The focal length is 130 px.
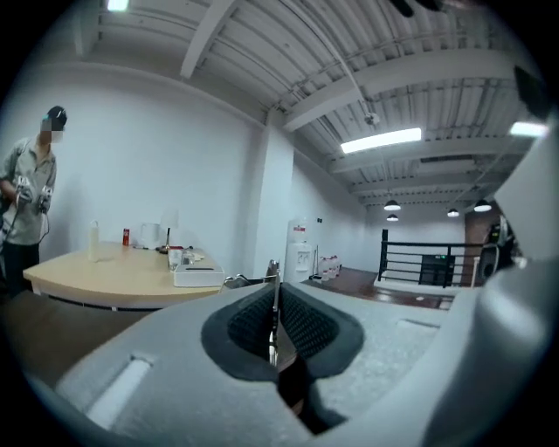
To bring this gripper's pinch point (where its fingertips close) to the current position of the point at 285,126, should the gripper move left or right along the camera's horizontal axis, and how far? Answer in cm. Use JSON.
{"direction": "right", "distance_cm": 8.2}

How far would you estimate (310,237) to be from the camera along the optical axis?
8.788 feet

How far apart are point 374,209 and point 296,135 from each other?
15.211 feet

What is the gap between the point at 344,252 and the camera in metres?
4.013

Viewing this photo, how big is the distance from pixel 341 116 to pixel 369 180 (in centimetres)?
295.5

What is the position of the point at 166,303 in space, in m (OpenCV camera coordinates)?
(-0.389, 0.288, 0.328)

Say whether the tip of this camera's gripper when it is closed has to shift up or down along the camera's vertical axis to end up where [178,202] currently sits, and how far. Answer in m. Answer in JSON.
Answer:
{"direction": "up", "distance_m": 0.233}

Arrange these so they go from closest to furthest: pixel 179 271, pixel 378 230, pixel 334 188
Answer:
pixel 179 271
pixel 334 188
pixel 378 230

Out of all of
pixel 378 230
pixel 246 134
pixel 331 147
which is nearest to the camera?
pixel 246 134

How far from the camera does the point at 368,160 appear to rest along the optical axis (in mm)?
2478

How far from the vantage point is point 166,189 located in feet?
3.394

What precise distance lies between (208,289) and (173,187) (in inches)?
45.03

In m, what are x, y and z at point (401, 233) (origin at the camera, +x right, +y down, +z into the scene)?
(4.620, 0.507, 3.946)

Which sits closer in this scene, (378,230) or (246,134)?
(246,134)

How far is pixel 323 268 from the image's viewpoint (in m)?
2.726

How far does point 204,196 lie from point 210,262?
0.771 m

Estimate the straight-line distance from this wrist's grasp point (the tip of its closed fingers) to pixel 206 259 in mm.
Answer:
1022

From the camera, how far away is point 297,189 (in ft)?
7.869

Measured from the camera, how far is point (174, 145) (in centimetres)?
103.9

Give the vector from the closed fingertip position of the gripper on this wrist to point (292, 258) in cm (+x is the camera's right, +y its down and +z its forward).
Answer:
(19.4, 55.1, 189.8)

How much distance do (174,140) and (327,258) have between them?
3361mm

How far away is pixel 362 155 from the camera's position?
2.558 meters

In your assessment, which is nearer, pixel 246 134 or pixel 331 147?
pixel 246 134

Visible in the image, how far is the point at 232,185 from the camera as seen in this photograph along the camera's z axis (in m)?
1.533

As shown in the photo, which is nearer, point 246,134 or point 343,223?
point 246,134

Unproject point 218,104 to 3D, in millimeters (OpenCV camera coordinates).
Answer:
(-776, -1494, 1286)

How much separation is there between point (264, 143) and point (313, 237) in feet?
6.580
